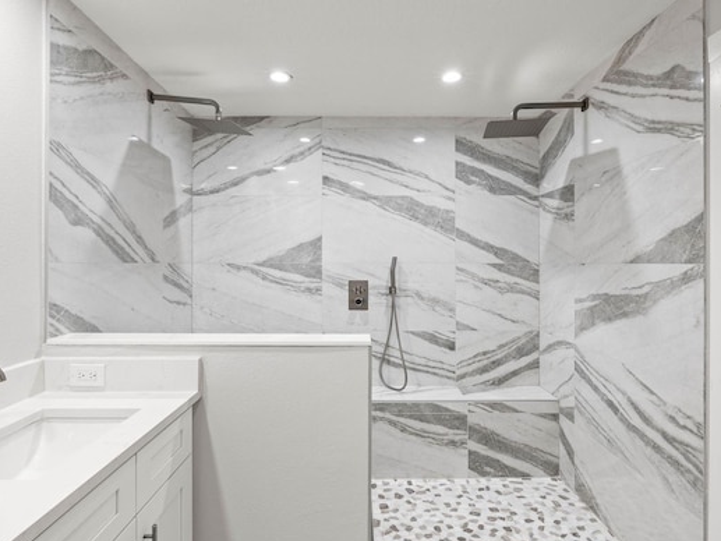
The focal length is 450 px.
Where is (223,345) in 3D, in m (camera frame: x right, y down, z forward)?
(-0.52, 0.29, 1.71)

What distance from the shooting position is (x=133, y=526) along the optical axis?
1.23m

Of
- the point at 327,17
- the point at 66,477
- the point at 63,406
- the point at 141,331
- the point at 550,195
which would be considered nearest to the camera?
the point at 66,477

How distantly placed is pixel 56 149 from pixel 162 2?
2.46 ft

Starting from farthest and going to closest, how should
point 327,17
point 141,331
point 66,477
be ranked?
point 141,331 → point 327,17 → point 66,477

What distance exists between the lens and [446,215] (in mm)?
3328

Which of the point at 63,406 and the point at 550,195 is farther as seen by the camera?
the point at 550,195

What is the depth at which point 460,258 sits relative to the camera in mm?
3312

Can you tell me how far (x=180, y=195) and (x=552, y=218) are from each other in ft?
8.48

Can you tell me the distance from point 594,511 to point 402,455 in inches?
44.0

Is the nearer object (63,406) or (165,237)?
(63,406)

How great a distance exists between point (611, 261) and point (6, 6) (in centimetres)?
276

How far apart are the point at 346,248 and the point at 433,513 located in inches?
70.4

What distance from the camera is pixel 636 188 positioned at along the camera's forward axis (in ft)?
6.96

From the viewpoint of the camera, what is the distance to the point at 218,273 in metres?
3.28

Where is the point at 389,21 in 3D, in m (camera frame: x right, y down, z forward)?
(0.13, -1.11, 2.02)

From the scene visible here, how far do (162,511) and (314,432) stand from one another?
56cm

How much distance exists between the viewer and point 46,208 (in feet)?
5.63

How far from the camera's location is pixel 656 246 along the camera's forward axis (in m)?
1.98

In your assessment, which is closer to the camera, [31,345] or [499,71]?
[31,345]

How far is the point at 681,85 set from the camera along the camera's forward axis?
6.05ft

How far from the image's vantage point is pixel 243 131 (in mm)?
2567

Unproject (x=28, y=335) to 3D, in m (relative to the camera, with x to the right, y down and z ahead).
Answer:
(-1.22, 0.24, 1.63)
